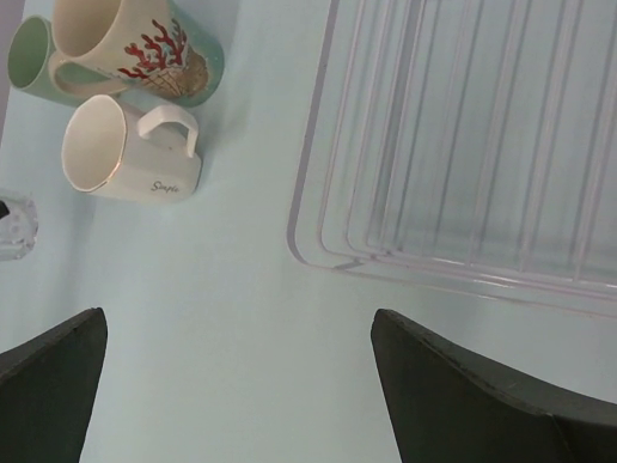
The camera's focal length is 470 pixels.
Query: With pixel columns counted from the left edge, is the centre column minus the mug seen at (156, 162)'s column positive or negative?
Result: Positive
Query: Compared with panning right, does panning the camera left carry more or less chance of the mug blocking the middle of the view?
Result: More
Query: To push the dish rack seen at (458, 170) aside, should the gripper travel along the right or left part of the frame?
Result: Right
